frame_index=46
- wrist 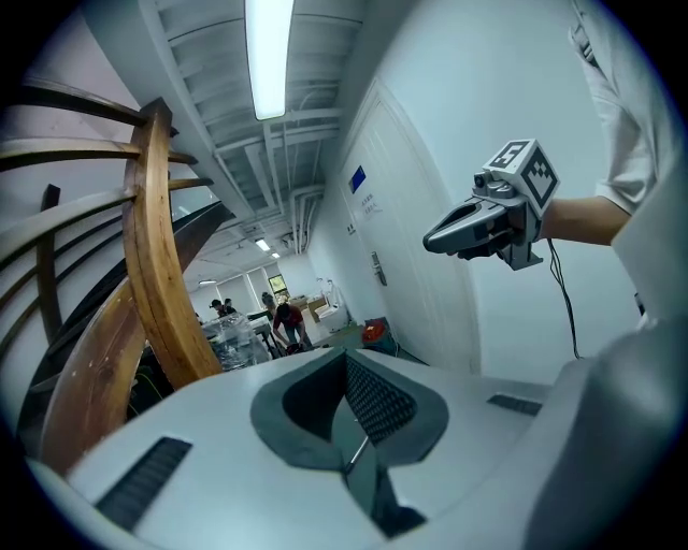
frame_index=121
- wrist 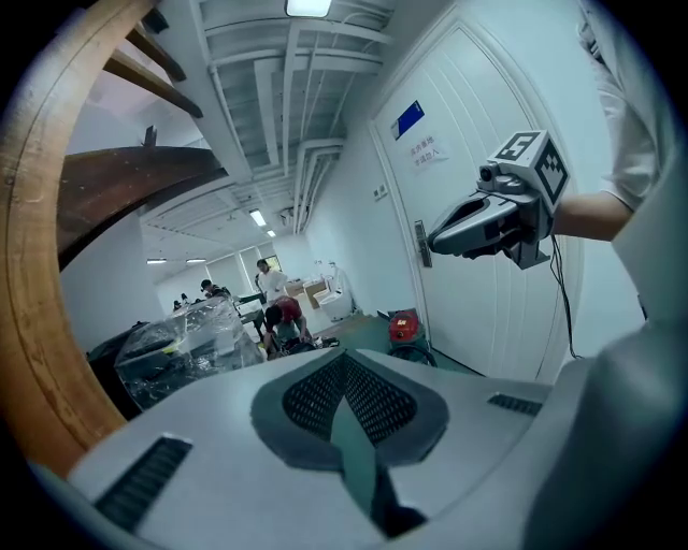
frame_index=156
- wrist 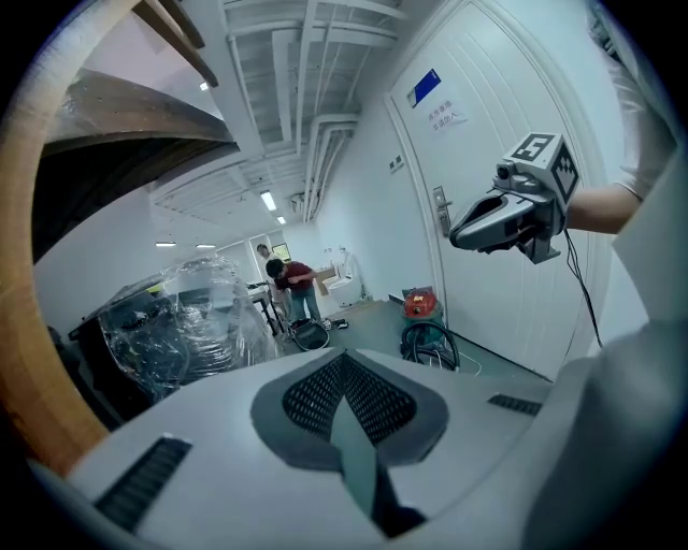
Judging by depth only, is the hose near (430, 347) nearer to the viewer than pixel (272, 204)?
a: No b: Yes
b
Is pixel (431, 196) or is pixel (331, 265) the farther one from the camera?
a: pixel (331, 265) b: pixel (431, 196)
a
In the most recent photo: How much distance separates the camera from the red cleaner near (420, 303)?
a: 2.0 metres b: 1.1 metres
b
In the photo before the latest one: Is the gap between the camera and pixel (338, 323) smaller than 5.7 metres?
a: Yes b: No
a
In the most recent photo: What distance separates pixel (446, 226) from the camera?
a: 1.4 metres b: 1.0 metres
b
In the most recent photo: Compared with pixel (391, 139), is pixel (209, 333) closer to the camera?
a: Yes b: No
a
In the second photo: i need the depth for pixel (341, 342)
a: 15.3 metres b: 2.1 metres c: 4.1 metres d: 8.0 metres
b
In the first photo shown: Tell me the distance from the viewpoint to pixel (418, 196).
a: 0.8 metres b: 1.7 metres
a
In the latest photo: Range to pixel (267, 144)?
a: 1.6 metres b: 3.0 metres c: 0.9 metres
a
